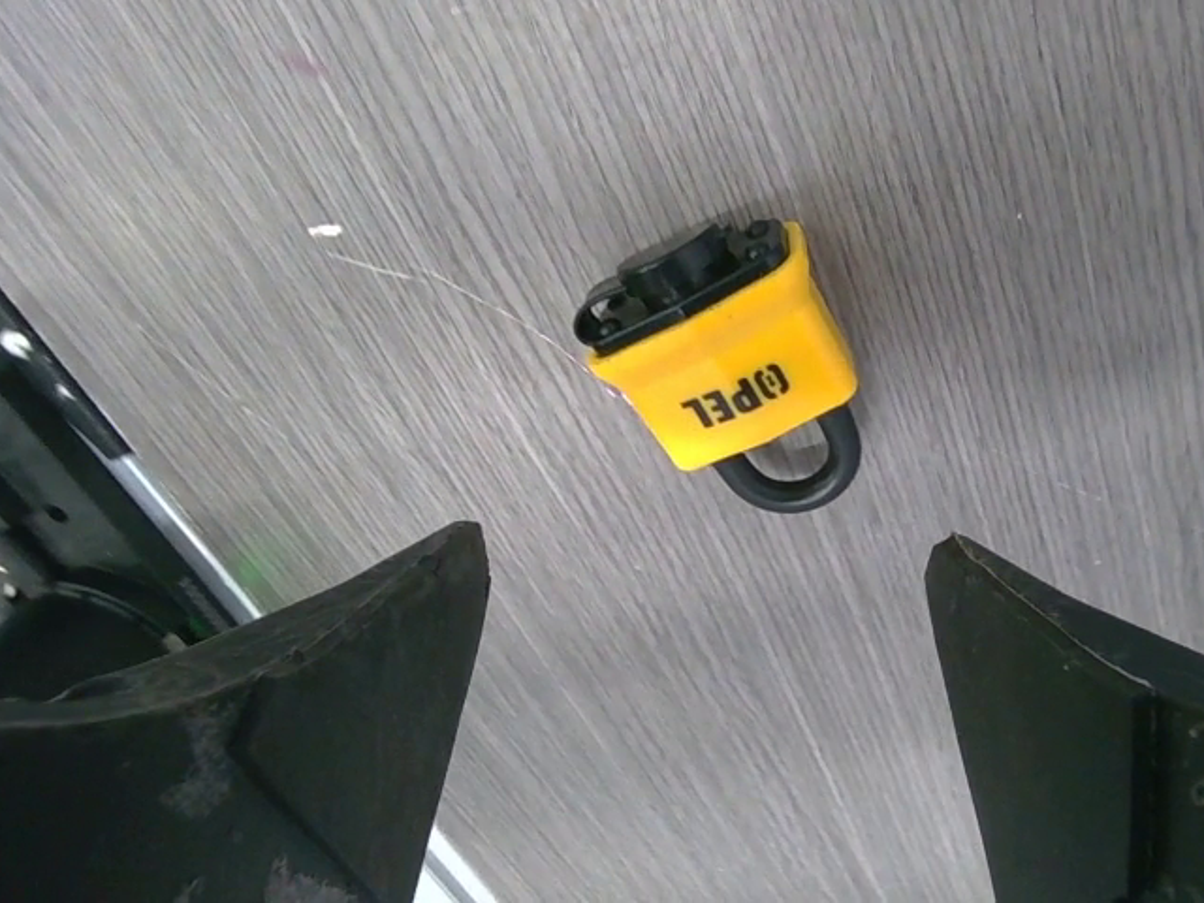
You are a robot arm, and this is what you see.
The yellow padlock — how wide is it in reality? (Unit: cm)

4.5 cm

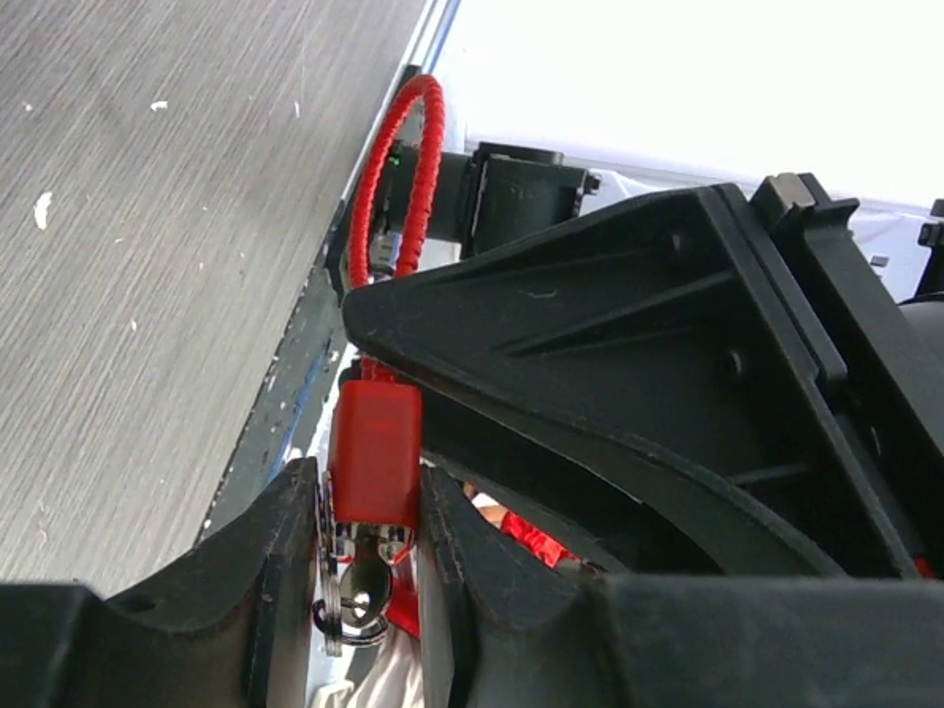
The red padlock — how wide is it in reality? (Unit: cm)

1.7 cm

